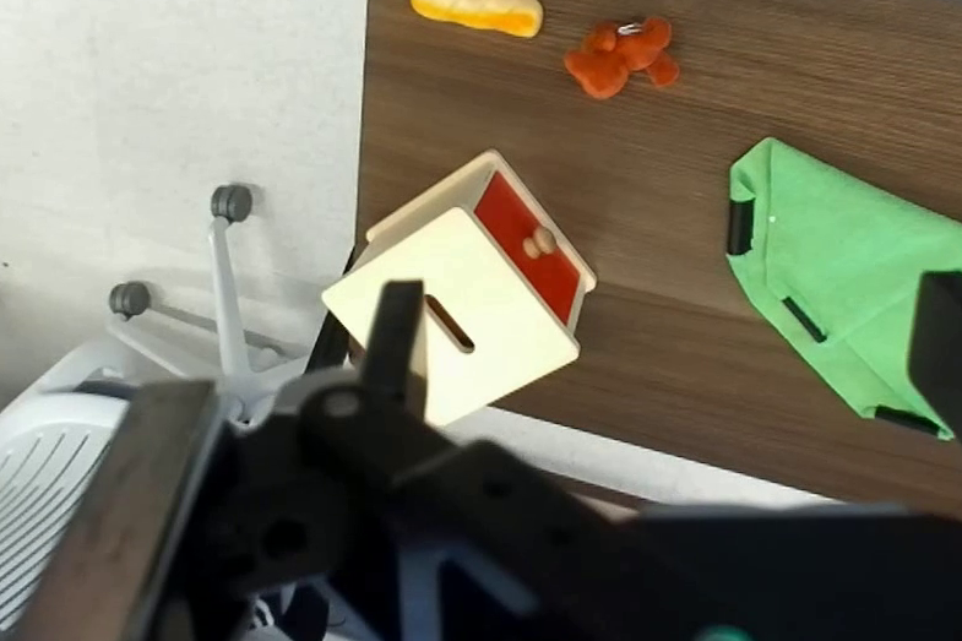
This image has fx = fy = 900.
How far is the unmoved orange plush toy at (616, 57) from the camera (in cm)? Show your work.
True size ≈ 7.3 cm
Endpoints: (565, 67), (665, 49)
Size in the image = sqrt((665 - 565)^2 + (67 - 49)^2) = 102 px
Distance from the camera = focal length * true size / size in the image = 900 * 7.3 / 102 = 64.4 cm
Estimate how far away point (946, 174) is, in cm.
65.4
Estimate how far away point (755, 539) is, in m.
0.090
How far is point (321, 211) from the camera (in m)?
1.743
